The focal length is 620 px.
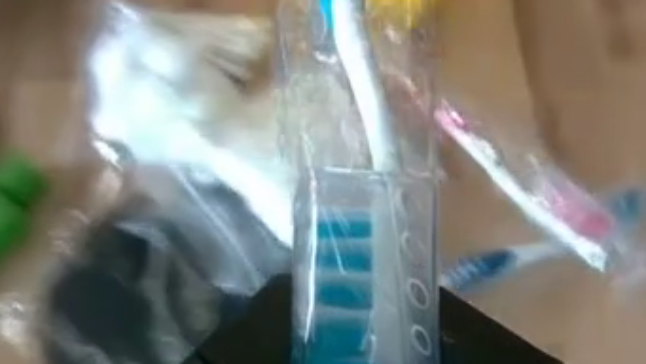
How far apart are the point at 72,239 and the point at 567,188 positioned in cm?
22.8

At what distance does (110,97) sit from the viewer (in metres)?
0.301

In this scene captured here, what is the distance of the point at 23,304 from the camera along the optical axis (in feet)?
0.904

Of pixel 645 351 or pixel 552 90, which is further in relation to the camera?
pixel 552 90

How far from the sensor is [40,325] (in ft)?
0.884

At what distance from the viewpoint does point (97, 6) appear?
0.342 meters

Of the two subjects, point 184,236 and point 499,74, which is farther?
point 499,74

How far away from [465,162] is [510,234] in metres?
0.042

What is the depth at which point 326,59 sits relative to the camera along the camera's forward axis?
100mm

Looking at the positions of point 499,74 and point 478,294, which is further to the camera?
point 499,74

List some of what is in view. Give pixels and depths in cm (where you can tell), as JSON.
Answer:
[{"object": "clear-wrapped toothbrush", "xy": [351, 272]}, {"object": "white packet", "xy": [180, 52], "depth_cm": 30.2}, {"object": "pink toothbrush", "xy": [527, 203], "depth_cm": 28.1}]

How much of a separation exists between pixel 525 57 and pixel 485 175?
74 millimetres

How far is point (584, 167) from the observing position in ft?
0.998

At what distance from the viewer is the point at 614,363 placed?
0.267m

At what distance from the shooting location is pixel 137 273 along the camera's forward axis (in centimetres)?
26.8

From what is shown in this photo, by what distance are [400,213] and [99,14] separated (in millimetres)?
301

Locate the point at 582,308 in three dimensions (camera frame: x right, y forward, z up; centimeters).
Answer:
(11.5, 27.6, -5.6)

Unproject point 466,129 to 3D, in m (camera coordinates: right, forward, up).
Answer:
(0.071, 0.311, 0.026)
